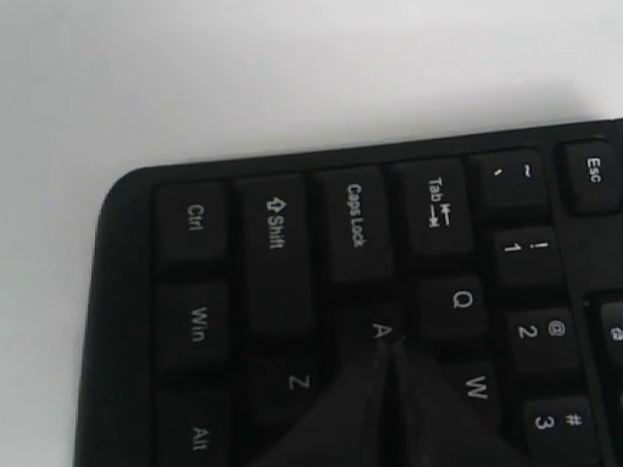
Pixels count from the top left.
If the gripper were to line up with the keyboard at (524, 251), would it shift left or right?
right
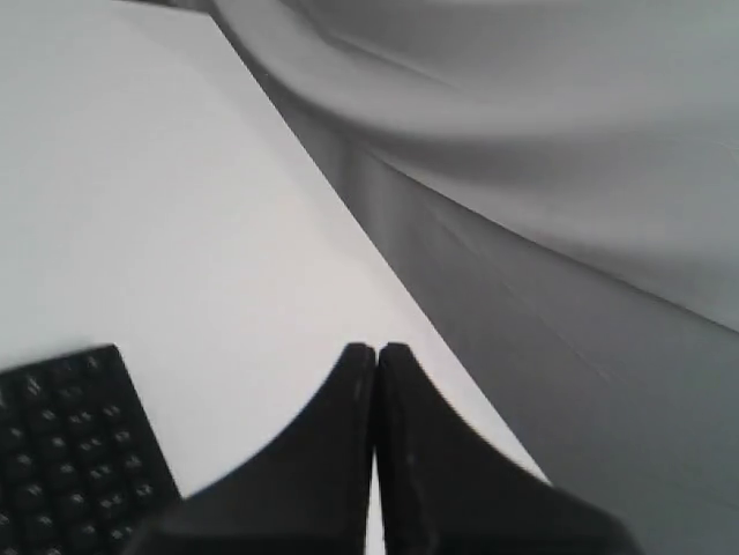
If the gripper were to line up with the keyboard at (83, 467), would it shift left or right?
left
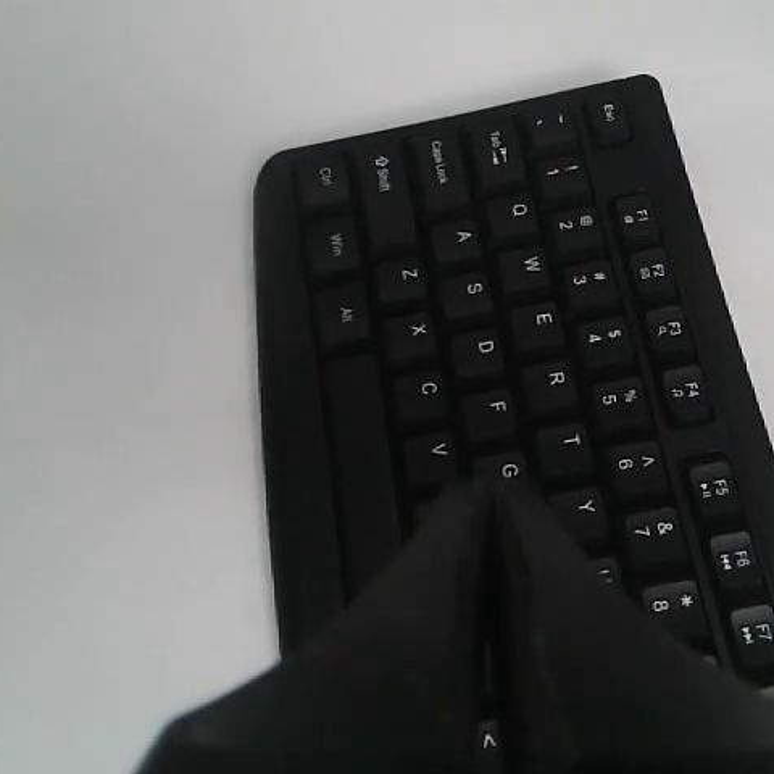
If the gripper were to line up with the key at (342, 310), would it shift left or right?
left
